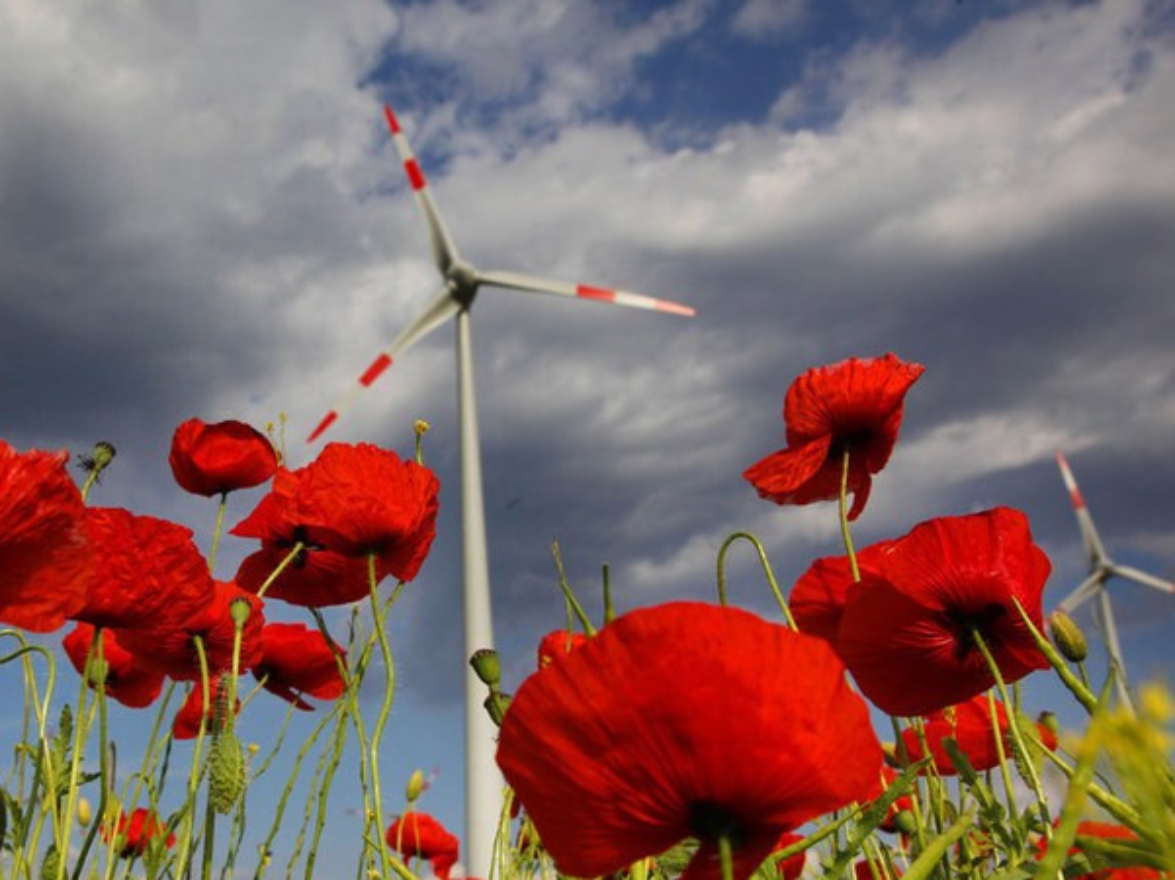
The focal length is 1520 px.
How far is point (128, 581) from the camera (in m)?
0.491
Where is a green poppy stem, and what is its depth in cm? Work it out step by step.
Pixel: (845, 523)
Edges: (845, 450), (857, 583)
Span in pixels = √((857 − 845)² + (583 − 450)²) = 134 px
Actual span ≈ 4.7 cm
Distance from the camera = focal length × actual span / span in pixels = 1520 × 4.7 / 134 = 53.3 cm
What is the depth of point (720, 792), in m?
0.306
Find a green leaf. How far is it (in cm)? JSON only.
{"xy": [919, 871], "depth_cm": 30.5}
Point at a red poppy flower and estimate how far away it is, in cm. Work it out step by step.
Pixel: (685, 748)
Edges: (505, 775), (869, 716)
Span in pixels = √((869 − 505)² + (775 − 716)²) = 369 px
Actual span ≈ 7.3 cm
Distance from the camera = focal length × actual span / span in pixels = 1520 × 7.3 / 369 = 30.1 cm
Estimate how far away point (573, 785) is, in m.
0.311
